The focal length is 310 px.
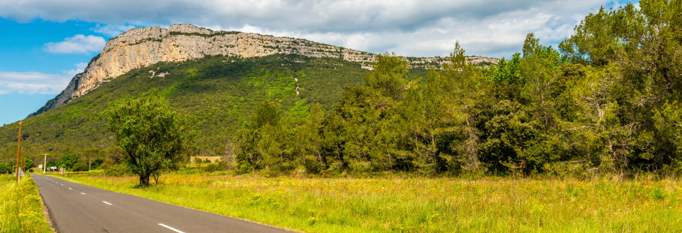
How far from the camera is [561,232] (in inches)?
289

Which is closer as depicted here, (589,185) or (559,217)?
(559,217)

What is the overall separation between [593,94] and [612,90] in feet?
4.01

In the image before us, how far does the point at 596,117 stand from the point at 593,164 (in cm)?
308

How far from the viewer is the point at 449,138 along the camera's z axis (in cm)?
3108

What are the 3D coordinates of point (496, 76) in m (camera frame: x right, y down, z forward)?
(21.06, -5.34, 41.28)

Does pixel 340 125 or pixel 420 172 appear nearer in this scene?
pixel 420 172

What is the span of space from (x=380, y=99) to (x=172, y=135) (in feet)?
78.9

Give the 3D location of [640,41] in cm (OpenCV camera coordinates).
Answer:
(1711, -425, 1742)

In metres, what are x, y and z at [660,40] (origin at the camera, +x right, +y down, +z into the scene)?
(17.20, -4.09, 16.47)

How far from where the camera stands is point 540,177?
2200cm

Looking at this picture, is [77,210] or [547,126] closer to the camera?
[77,210]

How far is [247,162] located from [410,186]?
141ft

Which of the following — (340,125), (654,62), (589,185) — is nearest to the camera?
(589,185)

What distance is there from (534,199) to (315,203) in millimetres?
8383

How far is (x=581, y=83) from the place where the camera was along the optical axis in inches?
846

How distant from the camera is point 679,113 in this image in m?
15.3

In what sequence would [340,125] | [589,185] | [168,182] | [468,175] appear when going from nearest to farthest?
[589,185]
[468,175]
[168,182]
[340,125]

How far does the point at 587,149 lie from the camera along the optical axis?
66.8 feet

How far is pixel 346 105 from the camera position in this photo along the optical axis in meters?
43.5

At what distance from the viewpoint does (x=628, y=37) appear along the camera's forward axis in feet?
59.1

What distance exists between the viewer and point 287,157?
5081 cm

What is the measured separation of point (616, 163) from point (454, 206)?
15679 mm
